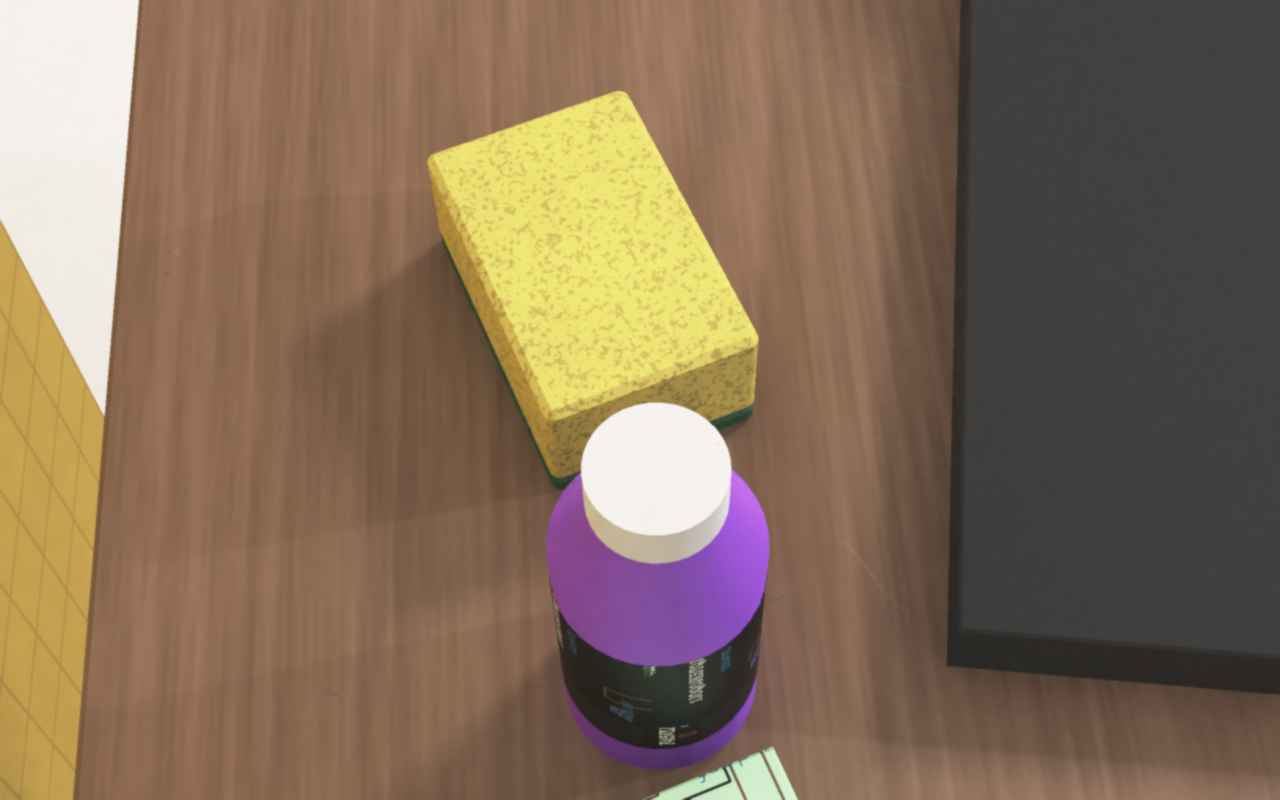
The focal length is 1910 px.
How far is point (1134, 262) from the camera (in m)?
0.510
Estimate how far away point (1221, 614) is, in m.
0.459
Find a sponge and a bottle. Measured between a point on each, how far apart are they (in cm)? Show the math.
Sponge: at (591, 277), depth ≈ 49.1 cm
Bottle: at (658, 589), depth ≈ 39.1 cm
Difference in the image plane ≈ 7.2 cm
Depth difference = 49.1 - 39.1 = 10.0 cm
Distance = sqrt(difference in the image plane^2 + depth difference^2) = sqrt(7.2^2 + 10.0^2) = 12.3 cm
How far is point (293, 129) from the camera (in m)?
0.567
